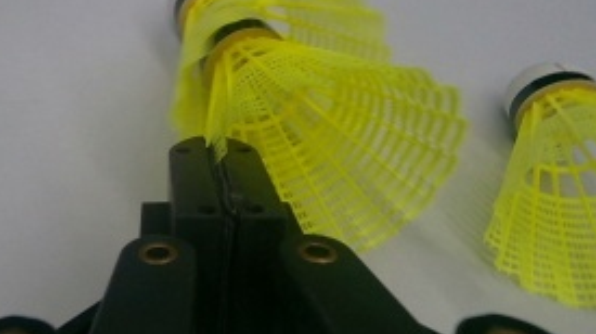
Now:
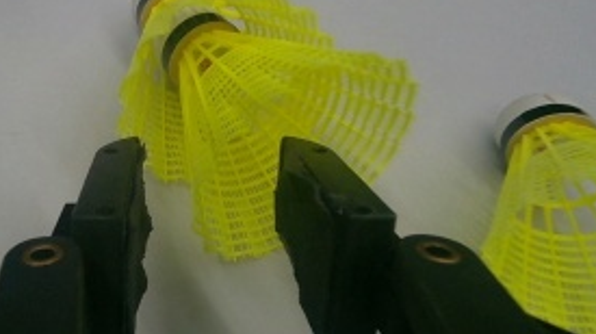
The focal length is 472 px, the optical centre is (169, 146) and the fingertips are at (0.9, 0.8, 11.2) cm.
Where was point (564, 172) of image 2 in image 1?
[572, 137]
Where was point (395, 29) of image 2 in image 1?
out of view
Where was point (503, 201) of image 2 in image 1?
[513, 166]
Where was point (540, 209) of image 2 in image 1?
[548, 174]
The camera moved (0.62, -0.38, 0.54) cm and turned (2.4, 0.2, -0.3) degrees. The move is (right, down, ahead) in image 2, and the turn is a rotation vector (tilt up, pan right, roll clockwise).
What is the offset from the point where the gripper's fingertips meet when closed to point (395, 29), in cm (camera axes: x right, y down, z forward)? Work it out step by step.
Match in image 1: out of view, so can't triangulate
Depth by eye ≈ 21.0 cm
Right of the camera ≈ 10.2 cm
Down from the camera ≈ -5.3 cm
From the fingertips = (right, down, depth) - fingertips = (10.2, -5.3, 21.0) - (0.9, 0.8, 11.2) = (9.3, -6.1, 9.8) cm
Would the fingertips close on that exact spot? no
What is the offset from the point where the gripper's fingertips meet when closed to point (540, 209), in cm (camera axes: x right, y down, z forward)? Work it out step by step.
Match in image 1: (548, 174)
Lens distortion: small
Without the rotation = (548, 174) rotated by (-2.4, -0.2, 0.3) degrees = (546, 196)
Shift in y = 196 - 209 = -13 px
Pixels from centre = 196 - 146 = 50 px
Depth = (focal length · move down - pixels from centre · move ahead) / shift = (472 · (-0.38) - 50 · 0.54) / (-13) = (-179.36 - 27) / (-13) = -206.36 / (-13) = 15.9 cm
Right of the camera ≈ 12.7 cm
Down from the camera ≈ 2.1 cm
From the fingertips = (right, down, depth) - fingertips = (12.7, 2.1, 15.9) - (0.9, 0.8, 11.2) = (11.8, 1.3, 4.7) cm
Would the fingertips close on that exact spot? no
